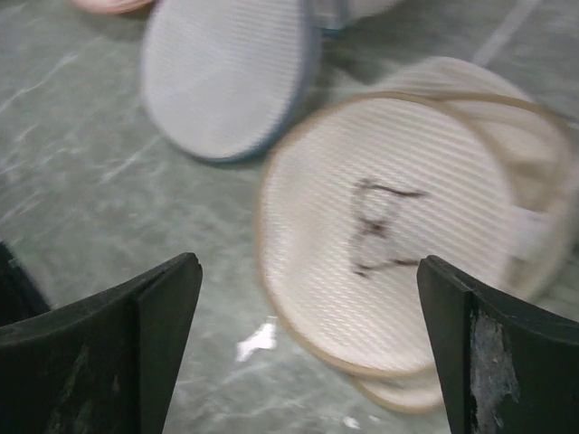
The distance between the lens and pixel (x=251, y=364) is 11 inches.
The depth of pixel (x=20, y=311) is 14 inches.
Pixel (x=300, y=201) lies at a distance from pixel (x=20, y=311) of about 11 inches.
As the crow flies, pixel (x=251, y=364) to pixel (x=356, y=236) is 5 inches.
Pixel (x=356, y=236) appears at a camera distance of 9 inches.
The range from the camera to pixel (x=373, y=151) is 9 inches.
